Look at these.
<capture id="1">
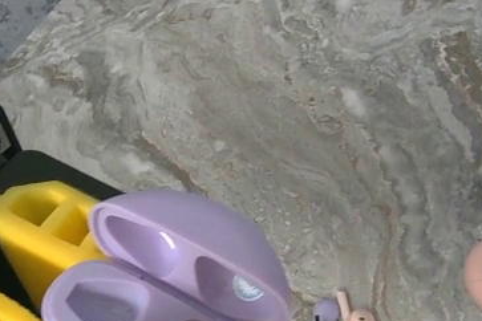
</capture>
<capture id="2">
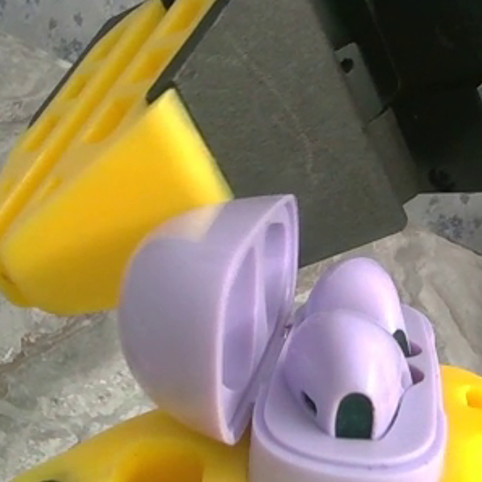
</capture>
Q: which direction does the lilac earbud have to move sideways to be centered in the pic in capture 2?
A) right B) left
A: B) left
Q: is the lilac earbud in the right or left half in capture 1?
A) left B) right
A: B) right
